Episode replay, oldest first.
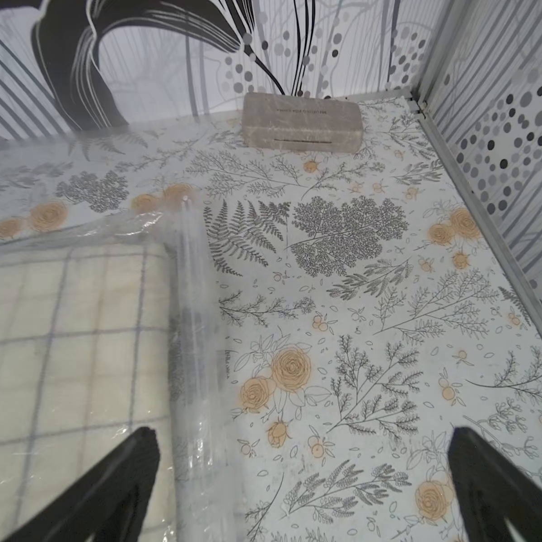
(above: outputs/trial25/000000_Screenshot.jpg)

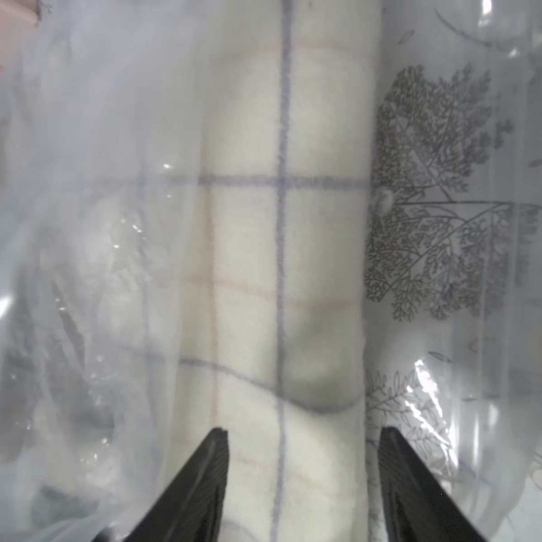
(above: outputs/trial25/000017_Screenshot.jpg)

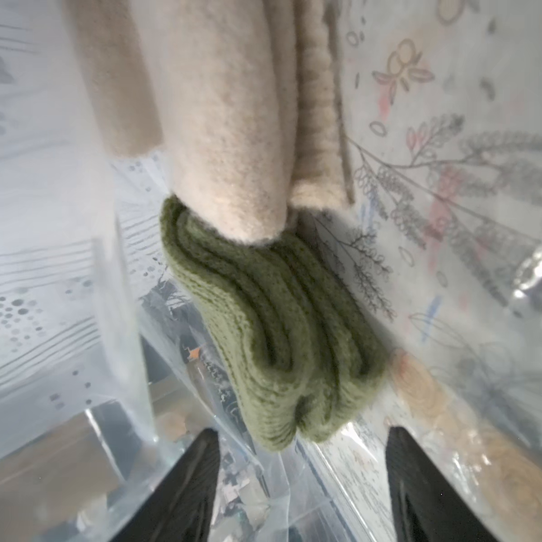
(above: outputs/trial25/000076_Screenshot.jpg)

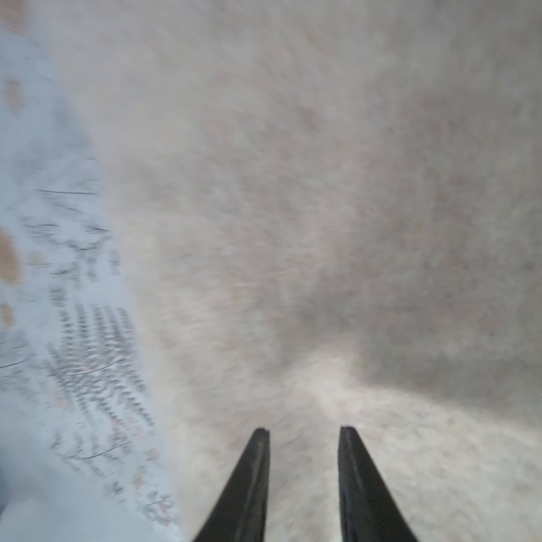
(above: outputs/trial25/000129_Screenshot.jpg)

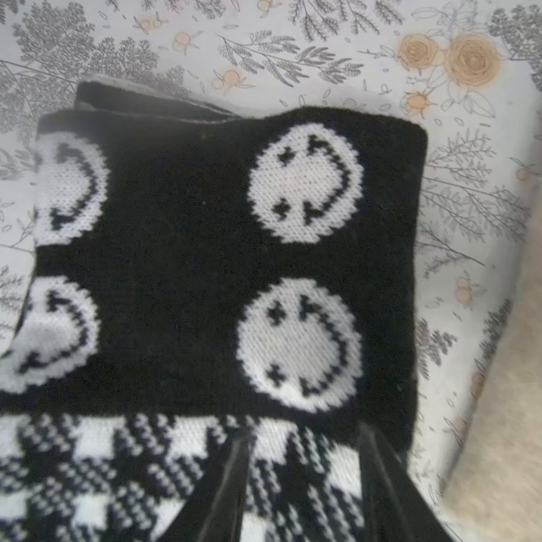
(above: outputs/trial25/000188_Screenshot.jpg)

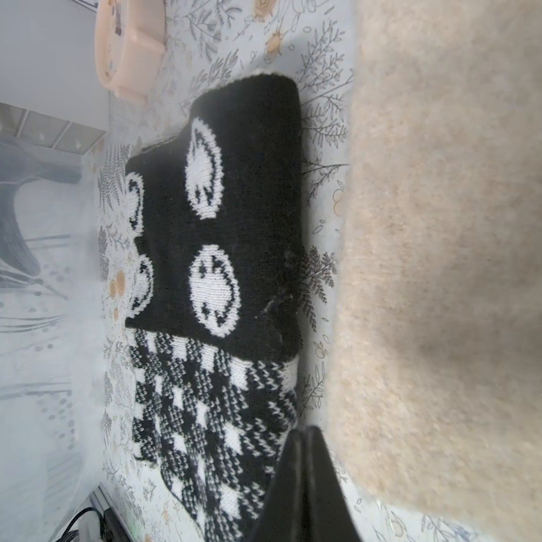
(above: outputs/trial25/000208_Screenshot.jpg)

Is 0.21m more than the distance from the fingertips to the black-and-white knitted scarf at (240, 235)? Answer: Yes
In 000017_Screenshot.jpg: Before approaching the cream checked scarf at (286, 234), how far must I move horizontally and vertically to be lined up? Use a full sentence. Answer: The planar move that aligns the end effector with the cream checked scarf at (286, 234) is 0.006m left and 0.054m up.
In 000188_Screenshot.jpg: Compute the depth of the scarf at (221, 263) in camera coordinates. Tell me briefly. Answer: From the lens, the scarf at (221, 263) is about 0.165m away.
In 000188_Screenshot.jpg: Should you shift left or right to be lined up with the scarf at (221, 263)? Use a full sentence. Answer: The lateral correction needed for the scarf at (221, 263) is to the left.
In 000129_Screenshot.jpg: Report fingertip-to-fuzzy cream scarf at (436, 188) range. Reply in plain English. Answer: Straight-line range from the fingertips to the fuzzy cream scarf at (436, 188): 0.082m.
